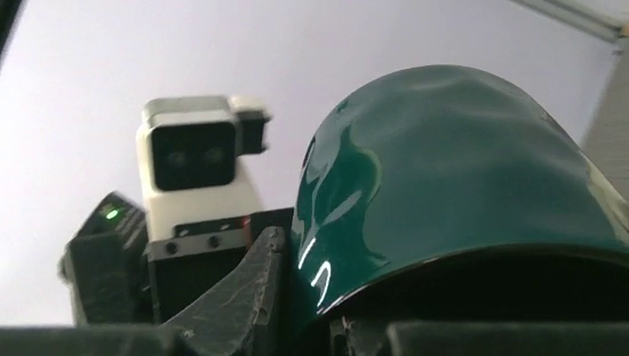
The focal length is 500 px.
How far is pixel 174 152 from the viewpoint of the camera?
23.7 cm

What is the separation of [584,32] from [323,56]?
1.469ft

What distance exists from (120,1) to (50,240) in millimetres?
414

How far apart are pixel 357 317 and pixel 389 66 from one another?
0.783 m

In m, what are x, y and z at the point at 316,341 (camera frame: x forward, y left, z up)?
(0.097, 0.000, -0.032)

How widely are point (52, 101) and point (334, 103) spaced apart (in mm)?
468

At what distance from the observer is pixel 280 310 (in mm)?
107

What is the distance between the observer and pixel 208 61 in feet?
2.692

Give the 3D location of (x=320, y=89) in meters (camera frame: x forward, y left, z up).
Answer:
(0.830, -0.011, 0.147)

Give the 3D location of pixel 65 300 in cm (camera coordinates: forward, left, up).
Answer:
(83.4, 42.2, -20.8)

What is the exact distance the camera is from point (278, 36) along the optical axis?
2.697 feet

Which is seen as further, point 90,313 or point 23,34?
point 23,34

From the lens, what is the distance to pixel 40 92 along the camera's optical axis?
2.666ft

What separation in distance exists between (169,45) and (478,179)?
0.798 metres

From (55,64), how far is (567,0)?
849 mm

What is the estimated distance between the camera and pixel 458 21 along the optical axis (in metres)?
0.830

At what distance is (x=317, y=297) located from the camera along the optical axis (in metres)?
0.096

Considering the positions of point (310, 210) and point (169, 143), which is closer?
point (310, 210)

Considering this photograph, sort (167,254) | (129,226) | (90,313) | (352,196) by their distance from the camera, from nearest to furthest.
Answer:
(352,196)
(90,313)
(167,254)
(129,226)

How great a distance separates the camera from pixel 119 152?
82.4 centimetres

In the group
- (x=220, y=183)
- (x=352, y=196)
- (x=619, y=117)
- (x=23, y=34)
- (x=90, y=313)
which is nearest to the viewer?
(x=352, y=196)

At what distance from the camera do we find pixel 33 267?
829 millimetres
